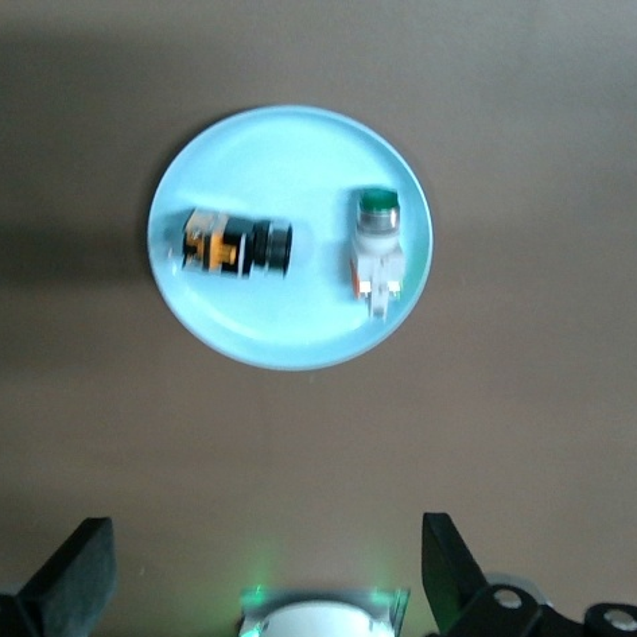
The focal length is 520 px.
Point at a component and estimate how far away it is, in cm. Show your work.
Location: (226, 243)
Endpoints: (184, 237), (289, 254)
Size in pixels = sqrt((289 - 184)^2 + (254 - 237)^2) = 106 px
Physical size: about 6.6 cm
Depth = focal length * physical size / size in pixels = 520 * 6.6 / 106 = 32.4 cm
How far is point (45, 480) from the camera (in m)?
0.491
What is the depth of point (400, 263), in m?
0.328
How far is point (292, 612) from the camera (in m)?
0.587
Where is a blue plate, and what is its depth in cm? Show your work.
Location: (295, 164)
Endpoints: (148, 238), (431, 238)
Size in pixels = 431 - 148 = 283 px
Physical size: about 18.6 cm
Depth = focal length * physical size / size in pixels = 520 * 18.6 / 283 = 34.2 cm
